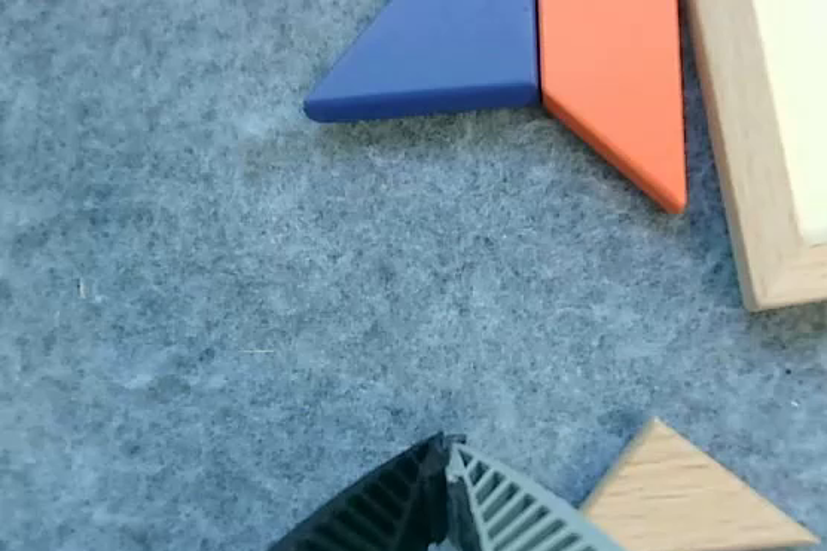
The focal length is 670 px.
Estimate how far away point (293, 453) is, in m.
0.132
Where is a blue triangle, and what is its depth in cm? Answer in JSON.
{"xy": [432, 55], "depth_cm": 12.6}
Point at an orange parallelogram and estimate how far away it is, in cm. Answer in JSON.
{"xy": [610, 52], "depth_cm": 12.0}
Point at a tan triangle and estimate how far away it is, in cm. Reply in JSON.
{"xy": [665, 501], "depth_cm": 11.6}
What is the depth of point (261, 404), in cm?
13.3
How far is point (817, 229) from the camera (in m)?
0.114
